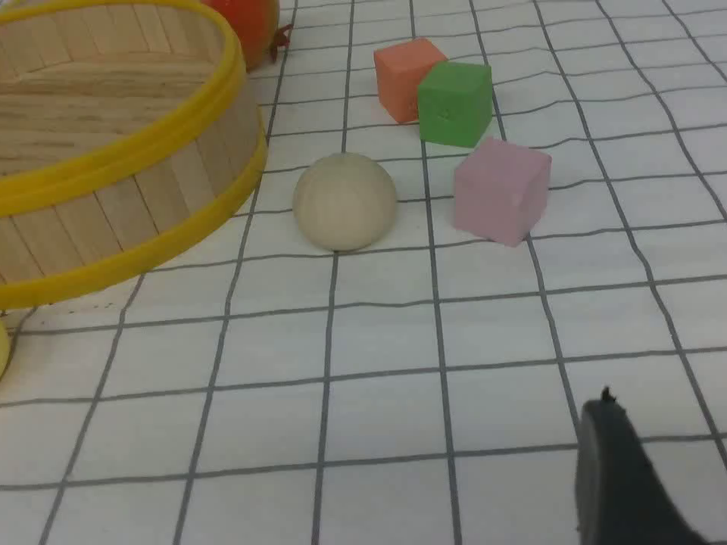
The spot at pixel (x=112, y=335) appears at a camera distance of 12 inches.
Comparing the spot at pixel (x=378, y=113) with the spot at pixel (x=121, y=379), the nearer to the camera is the spot at pixel (x=121, y=379).
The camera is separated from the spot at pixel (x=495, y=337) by 11 inches.
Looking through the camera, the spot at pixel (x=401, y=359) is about 11 inches away.
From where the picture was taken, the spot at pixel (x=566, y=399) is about 10 inches away.
